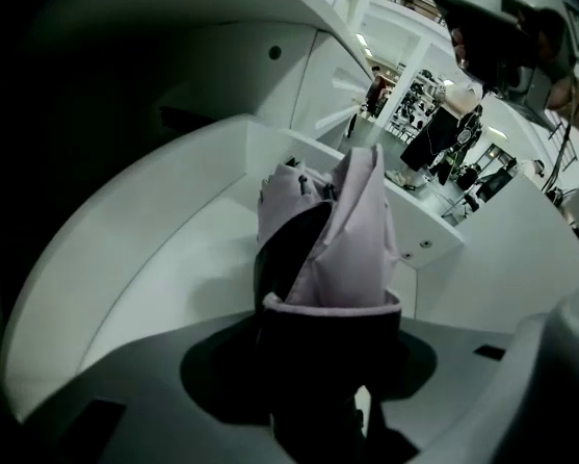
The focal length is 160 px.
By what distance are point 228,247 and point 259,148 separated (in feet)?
0.38

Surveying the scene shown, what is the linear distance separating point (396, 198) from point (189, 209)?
8.40 inches

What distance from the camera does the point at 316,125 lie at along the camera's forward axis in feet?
0.76

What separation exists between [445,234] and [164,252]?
0.979 feet

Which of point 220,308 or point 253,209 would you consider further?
point 253,209

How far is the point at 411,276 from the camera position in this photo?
17.3cm

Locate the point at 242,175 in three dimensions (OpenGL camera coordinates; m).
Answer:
(-0.063, 0.075, -0.201)

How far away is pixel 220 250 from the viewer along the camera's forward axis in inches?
5.89

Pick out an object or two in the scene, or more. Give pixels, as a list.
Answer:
- umbrella (346, 235)

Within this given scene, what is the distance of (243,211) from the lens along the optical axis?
178mm

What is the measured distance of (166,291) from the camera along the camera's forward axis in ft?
0.39

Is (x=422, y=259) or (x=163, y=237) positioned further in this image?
(x=422, y=259)

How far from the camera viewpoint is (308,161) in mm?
156

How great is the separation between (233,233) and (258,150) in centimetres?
10.1

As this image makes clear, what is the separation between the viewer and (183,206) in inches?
5.56

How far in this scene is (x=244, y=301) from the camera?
132 mm

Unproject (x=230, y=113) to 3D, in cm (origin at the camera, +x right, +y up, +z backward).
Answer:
(-8.1, 15.4, -17.4)
